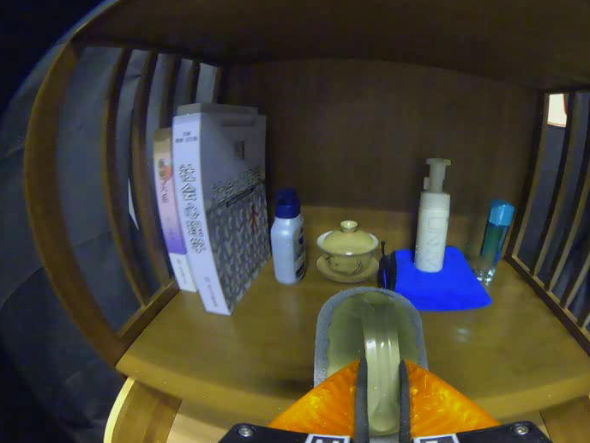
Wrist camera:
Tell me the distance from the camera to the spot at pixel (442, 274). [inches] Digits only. 13.2
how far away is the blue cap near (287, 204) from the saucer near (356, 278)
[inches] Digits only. 5.5
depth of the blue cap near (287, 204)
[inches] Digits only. 13.4
